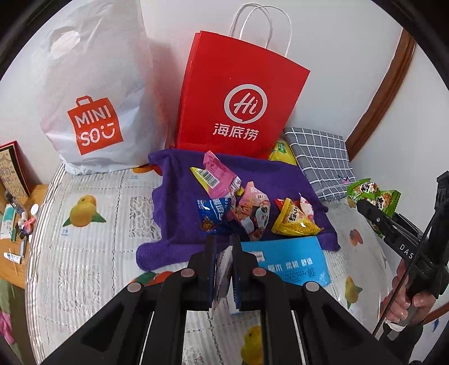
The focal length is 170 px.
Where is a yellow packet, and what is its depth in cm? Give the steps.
Position in the image: (292, 222)
Edges: (284, 235), (304, 213)
Size in pixels = √((304 − 284)² + (235 − 213)²) = 30 px
Real size ≈ 5.2 cm
Depth = focal length × real size ÷ size in pixels = 170 × 5.2 ÷ 30 = 29.5 cm
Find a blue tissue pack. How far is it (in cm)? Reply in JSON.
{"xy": [297, 259], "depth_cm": 21.1}
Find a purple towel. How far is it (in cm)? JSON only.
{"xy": [176, 217], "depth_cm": 26.6}
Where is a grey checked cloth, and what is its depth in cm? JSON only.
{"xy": [320, 154], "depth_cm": 47.8}
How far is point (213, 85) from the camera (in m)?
0.248
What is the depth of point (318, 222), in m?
0.332
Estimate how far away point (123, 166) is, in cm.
30.1
